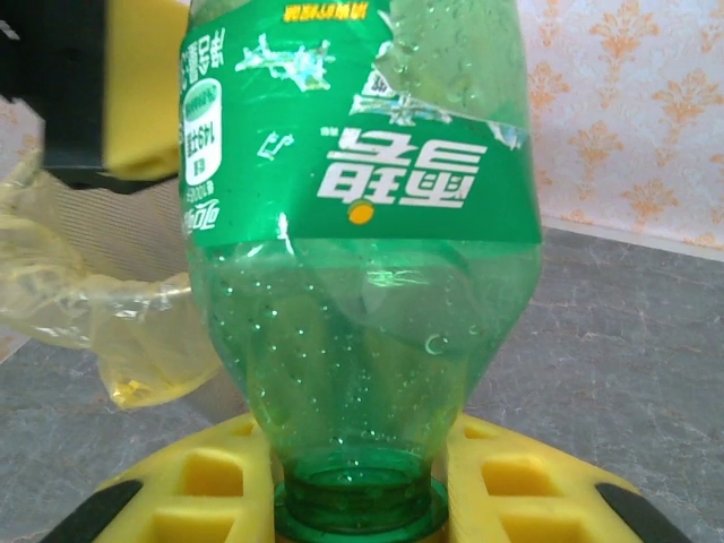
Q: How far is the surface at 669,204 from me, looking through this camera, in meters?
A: 0.519
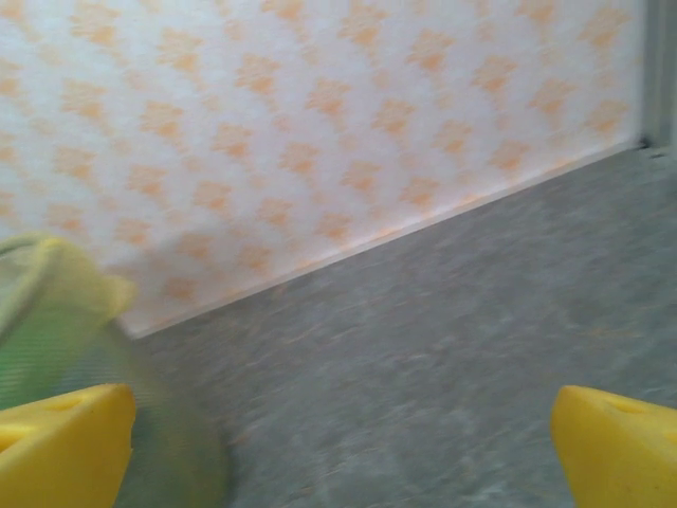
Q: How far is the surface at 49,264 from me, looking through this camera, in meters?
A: 0.286
